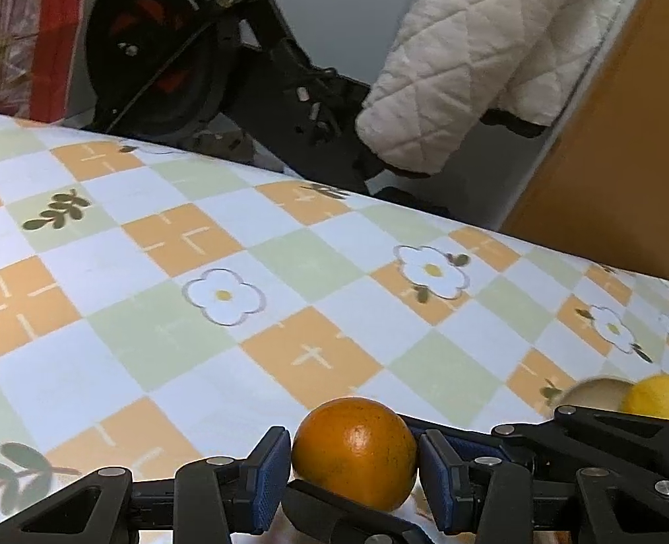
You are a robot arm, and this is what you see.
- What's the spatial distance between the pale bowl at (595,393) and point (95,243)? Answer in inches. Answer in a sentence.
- The vector from the pale bowl at (595,393) to point (95,243) has a length of 12.1 inches.
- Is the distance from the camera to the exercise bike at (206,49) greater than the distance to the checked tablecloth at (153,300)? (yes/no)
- Yes.
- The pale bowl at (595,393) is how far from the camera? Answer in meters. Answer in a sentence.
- Relative to the camera, the pale bowl at (595,393) sits at a depth of 0.264 meters.
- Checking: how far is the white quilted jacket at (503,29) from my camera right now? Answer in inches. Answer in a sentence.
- The white quilted jacket at (503,29) has a depth from the camera of 23.8 inches.
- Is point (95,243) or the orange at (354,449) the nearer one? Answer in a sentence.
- When point (95,243) and the orange at (354,449) are compared by distance to the camera, the closer is the orange at (354,449).
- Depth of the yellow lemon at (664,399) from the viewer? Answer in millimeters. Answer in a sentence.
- The yellow lemon at (664,399) lies at roughly 238 millimeters from the camera.
